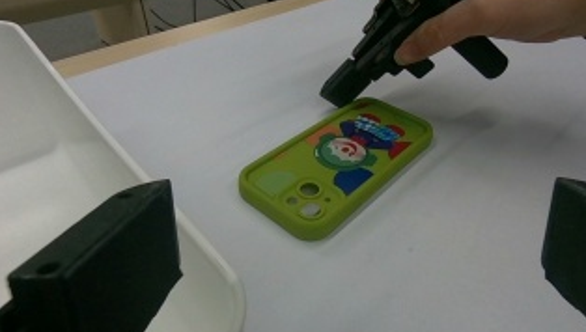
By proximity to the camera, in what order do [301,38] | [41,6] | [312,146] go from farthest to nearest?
[41,6] > [301,38] > [312,146]

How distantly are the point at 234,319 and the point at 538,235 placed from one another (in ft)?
0.722

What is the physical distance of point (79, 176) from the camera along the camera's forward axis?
289 mm

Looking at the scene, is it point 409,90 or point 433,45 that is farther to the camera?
point 409,90

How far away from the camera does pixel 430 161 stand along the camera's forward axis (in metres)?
0.303

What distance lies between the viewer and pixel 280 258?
0.235 metres

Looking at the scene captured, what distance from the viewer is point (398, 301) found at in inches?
8.32

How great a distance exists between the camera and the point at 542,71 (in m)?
0.421

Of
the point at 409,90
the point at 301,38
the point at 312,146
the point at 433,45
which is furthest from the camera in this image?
the point at 301,38

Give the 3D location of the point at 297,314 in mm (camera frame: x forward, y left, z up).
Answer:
(208, -3, -76)

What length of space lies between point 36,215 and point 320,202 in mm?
177

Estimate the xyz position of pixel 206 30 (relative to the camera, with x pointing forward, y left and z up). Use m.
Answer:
(0.551, 0.115, 0.181)

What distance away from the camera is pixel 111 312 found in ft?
0.231

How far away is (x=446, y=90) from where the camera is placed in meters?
0.389

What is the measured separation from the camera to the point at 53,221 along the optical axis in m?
0.260

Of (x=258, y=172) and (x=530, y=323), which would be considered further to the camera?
(x=258, y=172)

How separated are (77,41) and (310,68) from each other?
2063 mm

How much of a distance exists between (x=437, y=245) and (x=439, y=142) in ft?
0.365

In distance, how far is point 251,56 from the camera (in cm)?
44.8

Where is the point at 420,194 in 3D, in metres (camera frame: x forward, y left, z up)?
(0.275, -0.089, -0.020)

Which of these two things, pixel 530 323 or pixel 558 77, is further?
pixel 558 77

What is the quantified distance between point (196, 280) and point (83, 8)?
5.482ft
